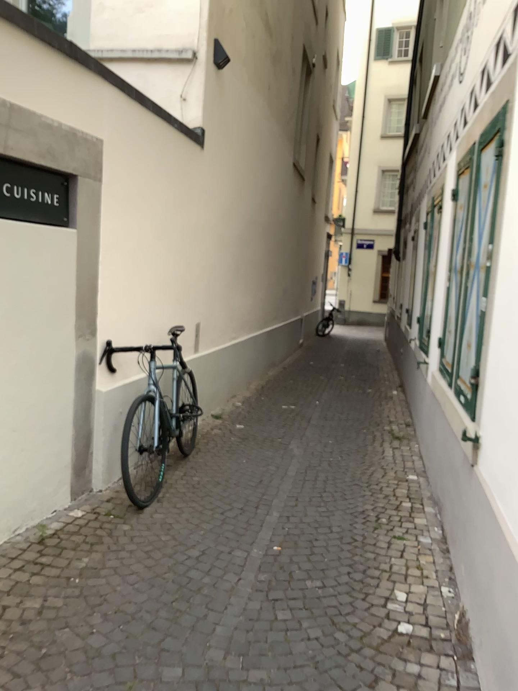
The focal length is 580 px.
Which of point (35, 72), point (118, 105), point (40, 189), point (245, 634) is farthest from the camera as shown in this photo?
point (118, 105)

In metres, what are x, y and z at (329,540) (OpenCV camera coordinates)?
(0.39, 1.11, 3.29)

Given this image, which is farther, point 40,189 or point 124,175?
point 124,175

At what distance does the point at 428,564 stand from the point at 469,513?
0.60 meters

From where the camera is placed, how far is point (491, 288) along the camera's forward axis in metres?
2.55

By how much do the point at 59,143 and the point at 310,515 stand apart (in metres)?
2.59

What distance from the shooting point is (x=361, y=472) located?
4445mm

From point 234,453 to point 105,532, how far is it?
1774 mm

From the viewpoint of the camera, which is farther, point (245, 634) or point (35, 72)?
point (35, 72)

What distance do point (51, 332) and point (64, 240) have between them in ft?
1.64

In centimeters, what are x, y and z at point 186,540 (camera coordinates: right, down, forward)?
(-40, 107, 316)

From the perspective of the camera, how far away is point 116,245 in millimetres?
3650

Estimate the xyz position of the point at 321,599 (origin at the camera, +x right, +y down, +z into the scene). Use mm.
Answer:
(280, 1173, 2666)

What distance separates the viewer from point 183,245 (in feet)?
15.6

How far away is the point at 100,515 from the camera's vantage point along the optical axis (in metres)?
3.29

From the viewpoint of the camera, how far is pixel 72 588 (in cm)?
256

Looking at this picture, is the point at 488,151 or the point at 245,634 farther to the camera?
the point at 488,151

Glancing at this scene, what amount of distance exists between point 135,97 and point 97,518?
2622 millimetres

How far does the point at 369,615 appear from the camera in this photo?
8.31 feet

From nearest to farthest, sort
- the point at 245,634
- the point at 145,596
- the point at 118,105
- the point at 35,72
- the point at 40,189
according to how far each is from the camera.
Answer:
the point at 245,634
the point at 145,596
the point at 35,72
the point at 40,189
the point at 118,105

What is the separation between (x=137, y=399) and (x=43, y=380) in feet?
3.09

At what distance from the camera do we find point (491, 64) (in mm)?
3018

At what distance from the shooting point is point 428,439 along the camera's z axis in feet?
14.3
